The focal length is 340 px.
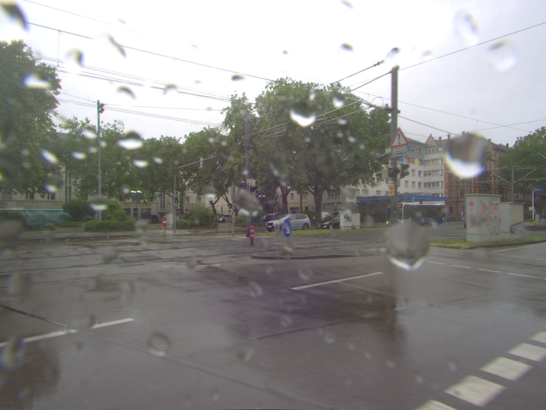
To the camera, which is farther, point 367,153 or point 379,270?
point 367,153

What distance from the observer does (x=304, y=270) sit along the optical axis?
27.9 ft

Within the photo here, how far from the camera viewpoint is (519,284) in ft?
24.1

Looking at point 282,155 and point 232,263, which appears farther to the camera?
point 282,155

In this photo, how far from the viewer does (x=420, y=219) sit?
1776 inches

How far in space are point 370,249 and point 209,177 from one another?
52483 mm

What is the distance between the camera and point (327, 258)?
34.5 feet

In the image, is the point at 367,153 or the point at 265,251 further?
the point at 367,153

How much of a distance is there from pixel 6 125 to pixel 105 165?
2770 centimetres

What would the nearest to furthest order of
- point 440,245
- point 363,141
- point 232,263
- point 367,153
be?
point 232,263 → point 440,245 → point 367,153 → point 363,141

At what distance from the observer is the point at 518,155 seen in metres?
79.2

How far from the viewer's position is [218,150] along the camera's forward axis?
62507 mm

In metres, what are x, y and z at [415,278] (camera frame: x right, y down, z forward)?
(3.31, 1.64, 7.90)

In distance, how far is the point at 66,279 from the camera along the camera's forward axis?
7071 millimetres

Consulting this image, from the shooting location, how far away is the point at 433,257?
36.7ft

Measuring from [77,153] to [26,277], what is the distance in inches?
2123

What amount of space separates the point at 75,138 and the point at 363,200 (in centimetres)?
5625

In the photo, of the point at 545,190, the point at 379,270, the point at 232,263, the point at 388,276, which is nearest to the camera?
the point at 388,276

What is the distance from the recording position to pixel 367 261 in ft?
34.0

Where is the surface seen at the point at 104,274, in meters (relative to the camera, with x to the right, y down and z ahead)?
(-3.92, 1.55, 7.63)

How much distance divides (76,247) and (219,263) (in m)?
8.81

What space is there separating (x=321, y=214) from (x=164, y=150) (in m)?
30.9

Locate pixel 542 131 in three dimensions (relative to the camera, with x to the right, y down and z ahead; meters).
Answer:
(63.18, -16.61, 81.61)
